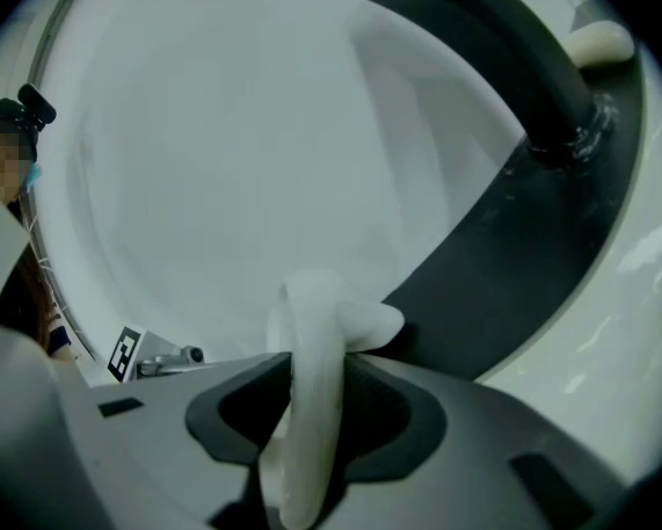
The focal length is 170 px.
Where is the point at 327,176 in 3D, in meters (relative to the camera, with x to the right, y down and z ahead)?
(-0.002, -0.068, 0.126)

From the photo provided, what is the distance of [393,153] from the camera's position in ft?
0.372

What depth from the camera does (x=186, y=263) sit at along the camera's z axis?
0.178 m

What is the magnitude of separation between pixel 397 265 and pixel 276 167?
0.131 m

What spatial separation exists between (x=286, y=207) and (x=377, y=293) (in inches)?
4.55

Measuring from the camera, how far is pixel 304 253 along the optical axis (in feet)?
0.513

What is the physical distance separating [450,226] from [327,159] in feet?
0.371

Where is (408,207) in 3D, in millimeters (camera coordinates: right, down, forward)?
(62, -45, 129)

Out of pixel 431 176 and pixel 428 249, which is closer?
pixel 431 176

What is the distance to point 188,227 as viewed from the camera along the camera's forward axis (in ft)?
0.512

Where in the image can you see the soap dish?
(308,413)

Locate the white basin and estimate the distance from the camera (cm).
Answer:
[256,140], 11.6 cm

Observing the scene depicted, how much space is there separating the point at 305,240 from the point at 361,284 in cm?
6.6

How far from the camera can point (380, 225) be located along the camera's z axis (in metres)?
0.138

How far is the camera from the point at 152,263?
7.32 inches

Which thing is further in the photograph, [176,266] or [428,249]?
[176,266]

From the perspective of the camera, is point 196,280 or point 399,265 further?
point 196,280

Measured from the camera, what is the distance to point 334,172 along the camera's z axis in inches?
4.89

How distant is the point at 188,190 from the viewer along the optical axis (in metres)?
0.138
